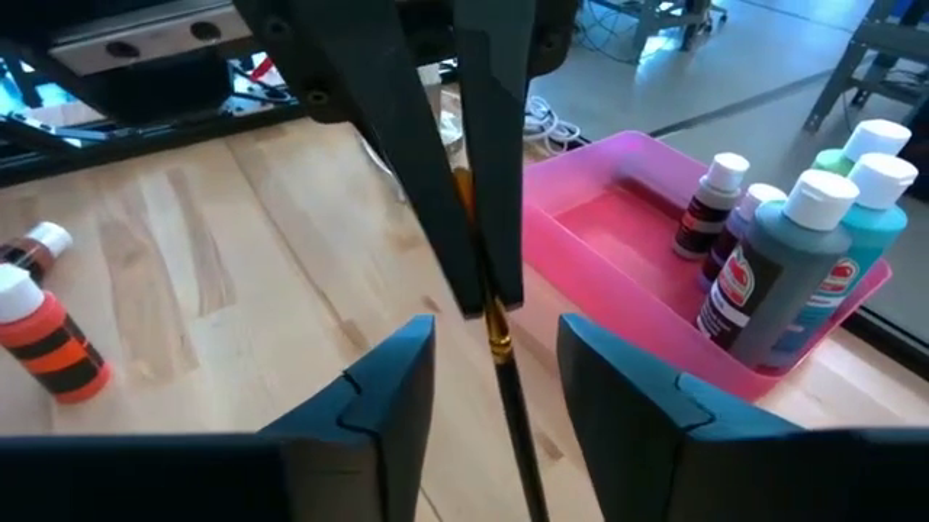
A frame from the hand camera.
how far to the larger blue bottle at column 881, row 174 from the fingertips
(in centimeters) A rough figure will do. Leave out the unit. 28
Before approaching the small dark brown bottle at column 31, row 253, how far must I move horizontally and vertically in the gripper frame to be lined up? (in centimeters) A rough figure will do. 36 to the left and 7 down
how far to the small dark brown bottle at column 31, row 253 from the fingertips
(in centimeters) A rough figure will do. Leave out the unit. 44
